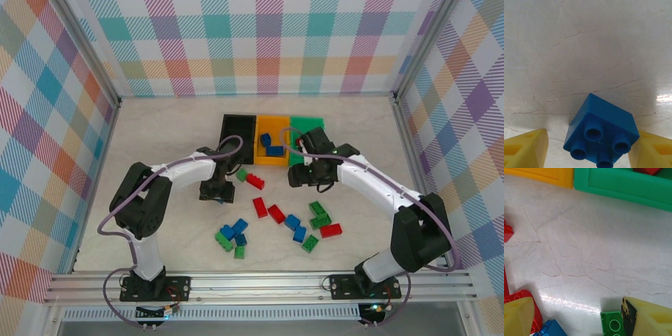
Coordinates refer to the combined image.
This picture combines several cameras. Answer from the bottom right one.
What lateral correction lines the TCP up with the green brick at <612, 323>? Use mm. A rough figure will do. 44 millimetres to the right.
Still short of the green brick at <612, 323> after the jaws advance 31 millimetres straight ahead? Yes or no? Yes.
